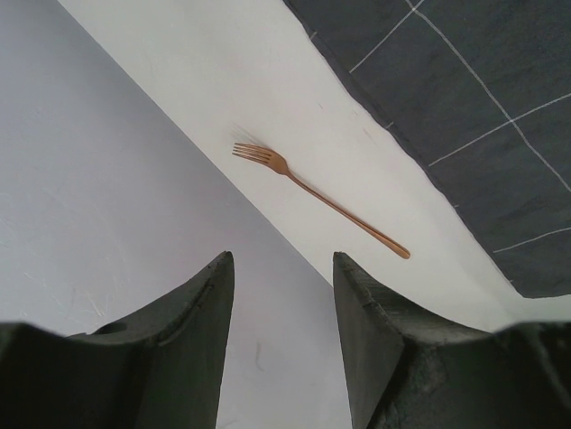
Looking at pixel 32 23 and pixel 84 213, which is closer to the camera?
pixel 84 213

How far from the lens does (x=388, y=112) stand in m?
0.265

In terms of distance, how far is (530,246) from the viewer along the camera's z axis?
277 millimetres

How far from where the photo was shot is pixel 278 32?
10.95 inches

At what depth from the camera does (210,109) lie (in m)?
0.379

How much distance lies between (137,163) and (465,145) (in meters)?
0.382

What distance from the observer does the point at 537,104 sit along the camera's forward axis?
8.25 inches

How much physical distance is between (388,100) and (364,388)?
220 mm

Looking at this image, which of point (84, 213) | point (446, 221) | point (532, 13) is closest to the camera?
point (532, 13)

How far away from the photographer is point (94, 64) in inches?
18.08

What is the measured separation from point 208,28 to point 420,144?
0.210 m

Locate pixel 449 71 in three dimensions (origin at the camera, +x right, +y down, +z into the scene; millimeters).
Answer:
(106, -92, 224)

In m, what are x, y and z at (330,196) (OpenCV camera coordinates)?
(0.047, -0.019, 0.367)

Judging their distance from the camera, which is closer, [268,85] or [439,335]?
[439,335]

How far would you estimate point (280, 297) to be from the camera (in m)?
0.509

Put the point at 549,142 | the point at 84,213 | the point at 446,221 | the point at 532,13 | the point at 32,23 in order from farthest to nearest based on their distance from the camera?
the point at 32,23, the point at 84,213, the point at 446,221, the point at 549,142, the point at 532,13

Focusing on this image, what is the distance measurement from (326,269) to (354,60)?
278 millimetres

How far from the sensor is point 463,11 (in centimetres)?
19.9

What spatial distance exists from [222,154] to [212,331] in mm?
337

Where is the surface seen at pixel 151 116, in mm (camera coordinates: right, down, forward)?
(-184, -134, 483)

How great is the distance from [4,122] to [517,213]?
0.517m

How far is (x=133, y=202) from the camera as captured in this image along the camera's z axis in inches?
17.31

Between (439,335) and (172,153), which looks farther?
(172,153)
